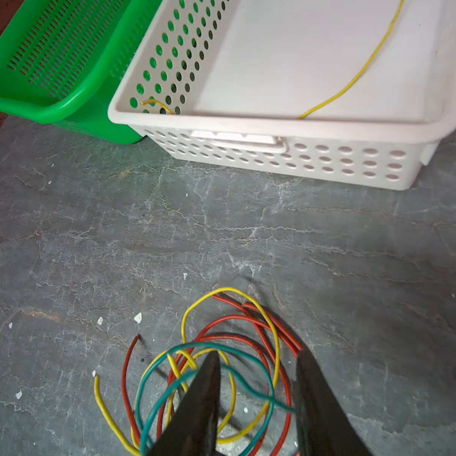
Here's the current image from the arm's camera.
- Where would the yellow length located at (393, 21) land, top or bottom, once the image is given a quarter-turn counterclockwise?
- top
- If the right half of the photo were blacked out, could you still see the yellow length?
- no
